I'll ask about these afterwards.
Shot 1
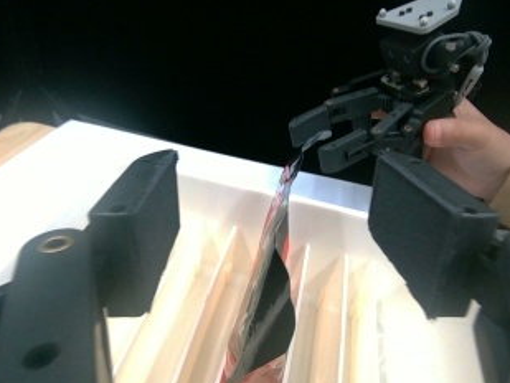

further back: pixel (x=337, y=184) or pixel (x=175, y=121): Pixel (x=175, y=121)
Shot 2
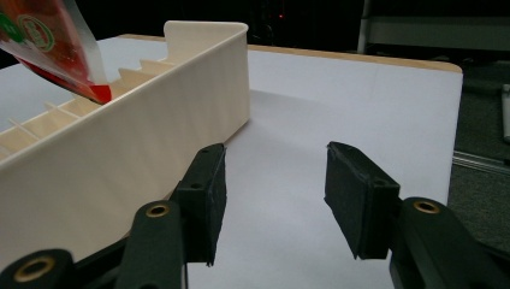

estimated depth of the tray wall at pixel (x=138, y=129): 6.3 inches
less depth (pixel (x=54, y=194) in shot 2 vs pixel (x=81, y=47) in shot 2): Pixel (x=54, y=194) in shot 2
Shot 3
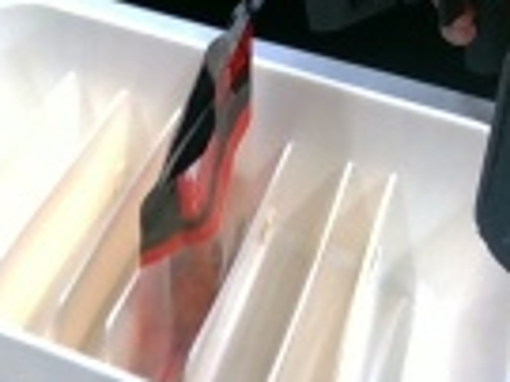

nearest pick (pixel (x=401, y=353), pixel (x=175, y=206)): Pixel (x=175, y=206)
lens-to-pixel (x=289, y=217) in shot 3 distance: 14.9 inches
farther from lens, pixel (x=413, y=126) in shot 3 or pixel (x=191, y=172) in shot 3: Pixel (x=413, y=126) in shot 3
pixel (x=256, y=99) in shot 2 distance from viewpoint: 12.2 inches
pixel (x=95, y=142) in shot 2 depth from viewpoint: 5.4 inches
